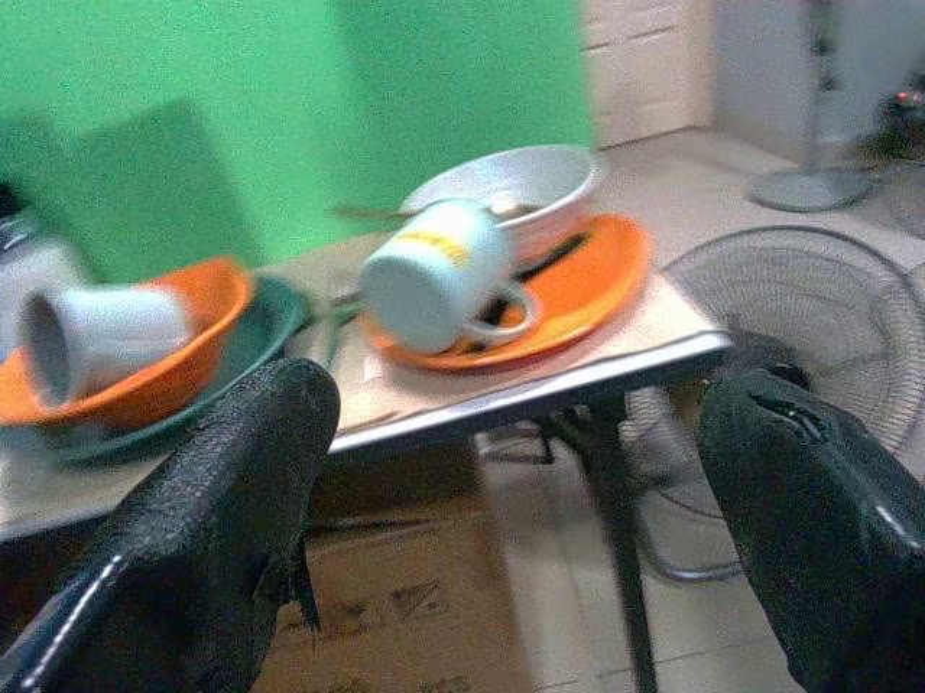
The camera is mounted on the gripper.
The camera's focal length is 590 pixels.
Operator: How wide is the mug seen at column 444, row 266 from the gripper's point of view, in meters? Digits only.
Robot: 0.10
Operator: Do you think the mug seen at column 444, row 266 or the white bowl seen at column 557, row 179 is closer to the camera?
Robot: mug
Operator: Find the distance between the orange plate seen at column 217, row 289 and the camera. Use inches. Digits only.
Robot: 18
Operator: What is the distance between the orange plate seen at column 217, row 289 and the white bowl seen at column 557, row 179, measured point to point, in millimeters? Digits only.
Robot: 291
